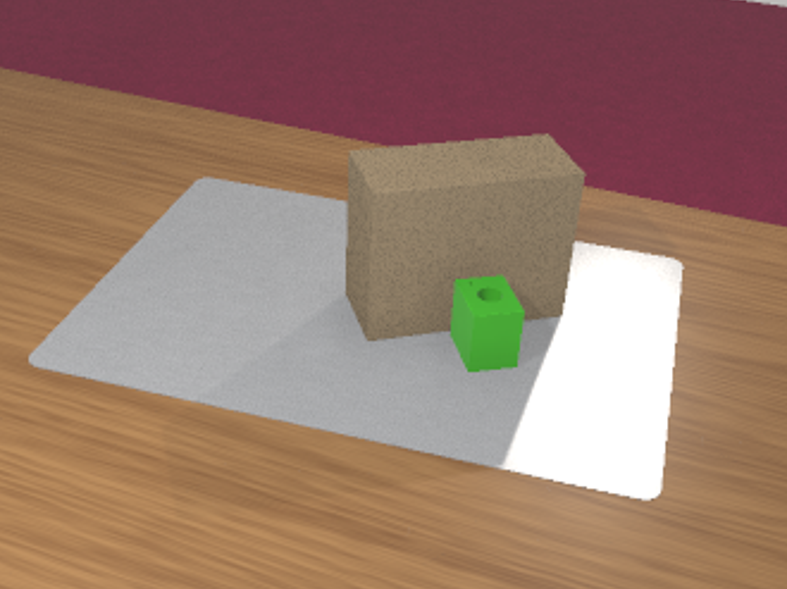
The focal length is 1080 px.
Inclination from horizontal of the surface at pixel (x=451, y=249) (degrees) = 90 degrees
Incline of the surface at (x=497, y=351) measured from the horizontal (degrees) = 90 degrees
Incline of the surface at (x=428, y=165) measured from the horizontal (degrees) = 0 degrees
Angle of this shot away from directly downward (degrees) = 57 degrees
